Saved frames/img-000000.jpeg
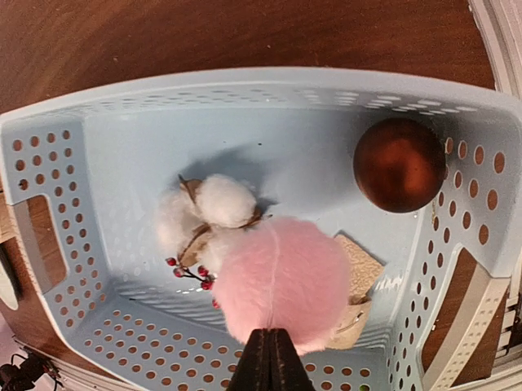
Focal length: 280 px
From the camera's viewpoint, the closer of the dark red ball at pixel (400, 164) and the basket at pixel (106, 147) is the dark red ball.
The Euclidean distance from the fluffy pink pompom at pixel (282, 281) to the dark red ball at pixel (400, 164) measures 7.3 centimetres.
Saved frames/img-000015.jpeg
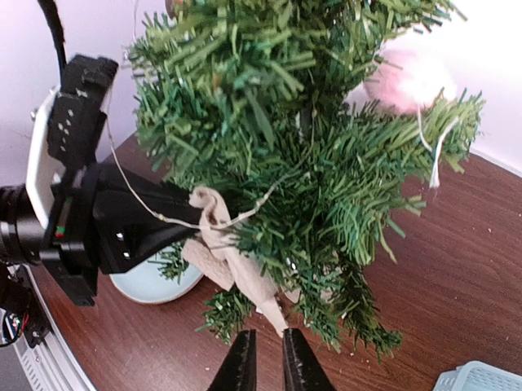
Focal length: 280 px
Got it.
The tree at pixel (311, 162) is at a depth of 16.0 centimetres.
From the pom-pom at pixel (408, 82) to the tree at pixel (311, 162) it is 7.3 centimetres.
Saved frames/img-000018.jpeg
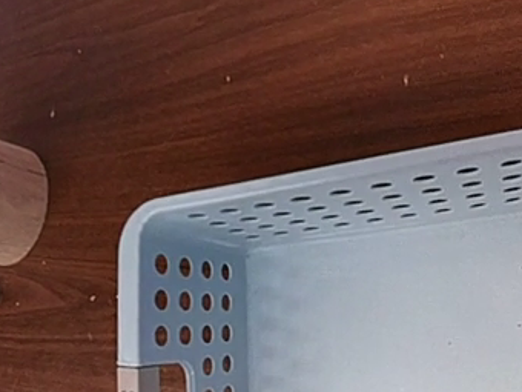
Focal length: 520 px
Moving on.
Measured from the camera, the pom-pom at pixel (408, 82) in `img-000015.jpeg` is 12.5 centimetres away.
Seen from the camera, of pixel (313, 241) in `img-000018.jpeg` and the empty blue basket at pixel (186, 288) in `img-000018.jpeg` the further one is pixel (313, 241) in `img-000018.jpeg`.
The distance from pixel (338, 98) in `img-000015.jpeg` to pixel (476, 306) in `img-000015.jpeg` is 35.3 centimetres.
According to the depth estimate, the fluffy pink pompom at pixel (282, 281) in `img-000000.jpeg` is 9.2 centimetres from the camera.
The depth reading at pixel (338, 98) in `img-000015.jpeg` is 14.0 centimetres.
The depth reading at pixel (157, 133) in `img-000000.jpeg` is 18.4 centimetres.
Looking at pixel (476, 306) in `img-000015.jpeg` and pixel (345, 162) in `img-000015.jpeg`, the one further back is pixel (476, 306) in `img-000015.jpeg`.
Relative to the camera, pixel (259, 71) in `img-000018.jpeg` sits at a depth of 29.4 centimetres.
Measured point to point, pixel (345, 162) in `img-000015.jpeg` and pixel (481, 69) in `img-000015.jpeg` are 43.3 centimetres apart.
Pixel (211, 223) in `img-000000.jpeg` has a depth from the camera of 16.3 centimetres.
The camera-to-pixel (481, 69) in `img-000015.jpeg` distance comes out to 34.3 centimetres.
